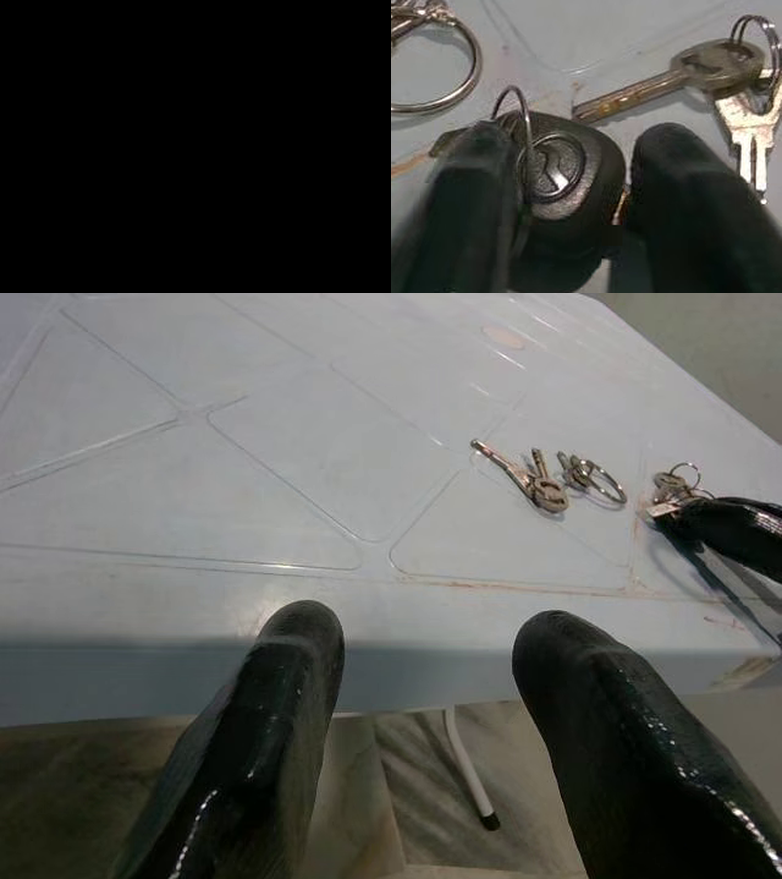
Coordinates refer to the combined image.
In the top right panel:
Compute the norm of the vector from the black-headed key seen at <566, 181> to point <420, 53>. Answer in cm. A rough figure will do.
6 centimetres
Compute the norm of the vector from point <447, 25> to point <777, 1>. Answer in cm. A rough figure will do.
10 centimetres
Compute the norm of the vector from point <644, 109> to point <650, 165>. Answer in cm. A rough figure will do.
3 centimetres
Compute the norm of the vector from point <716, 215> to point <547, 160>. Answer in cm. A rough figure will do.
5 centimetres
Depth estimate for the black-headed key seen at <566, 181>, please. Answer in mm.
112 millimetres
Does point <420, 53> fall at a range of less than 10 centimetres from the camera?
No
